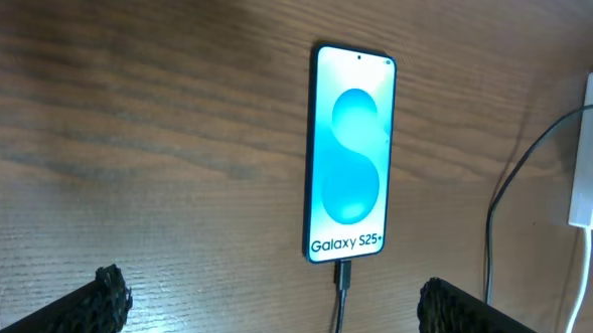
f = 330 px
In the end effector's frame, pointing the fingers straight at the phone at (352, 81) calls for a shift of 5.9 cm right and 3.2 cm up.
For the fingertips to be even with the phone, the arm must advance 17.6 cm.
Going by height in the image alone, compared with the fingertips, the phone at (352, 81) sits higher.
